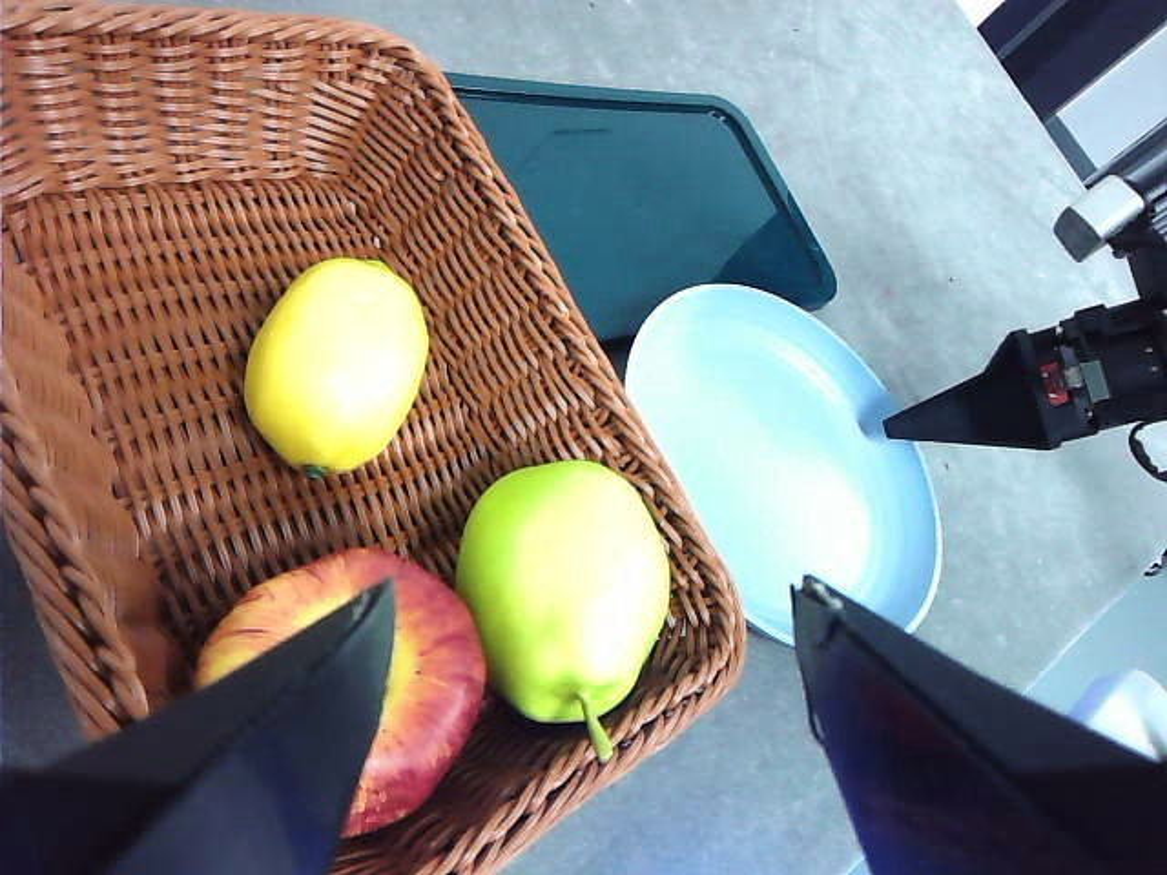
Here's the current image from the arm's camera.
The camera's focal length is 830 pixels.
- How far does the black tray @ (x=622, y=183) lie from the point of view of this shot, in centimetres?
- approximately 46.9 cm
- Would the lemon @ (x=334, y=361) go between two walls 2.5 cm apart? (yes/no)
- no
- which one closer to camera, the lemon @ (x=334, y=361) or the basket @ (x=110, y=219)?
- the lemon
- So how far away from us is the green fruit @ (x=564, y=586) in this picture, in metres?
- approximately 0.244 m
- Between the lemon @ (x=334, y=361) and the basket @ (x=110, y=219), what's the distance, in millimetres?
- approximately 116 mm
